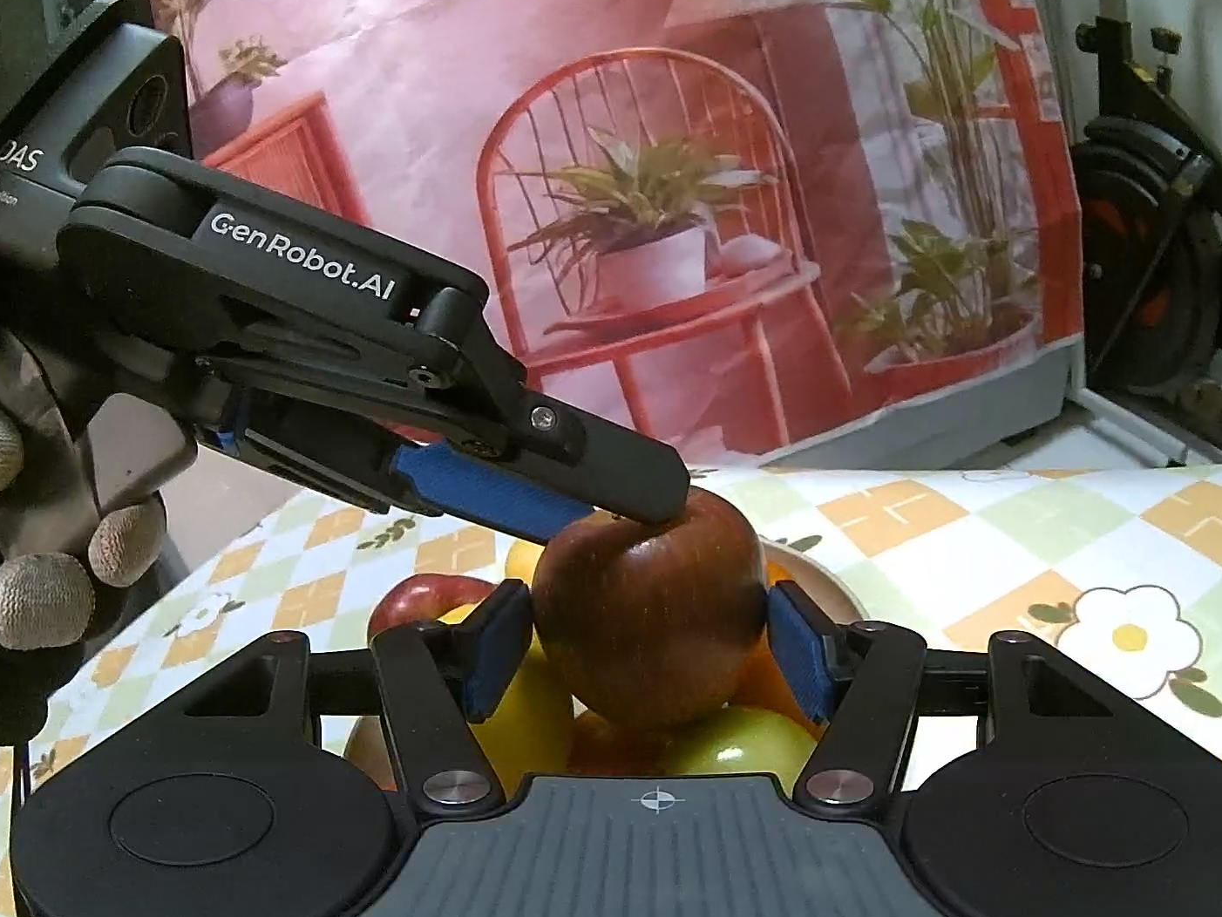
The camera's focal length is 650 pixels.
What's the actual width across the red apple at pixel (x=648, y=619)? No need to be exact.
5 centimetres
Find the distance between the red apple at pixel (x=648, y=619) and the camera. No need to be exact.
13 centimetres
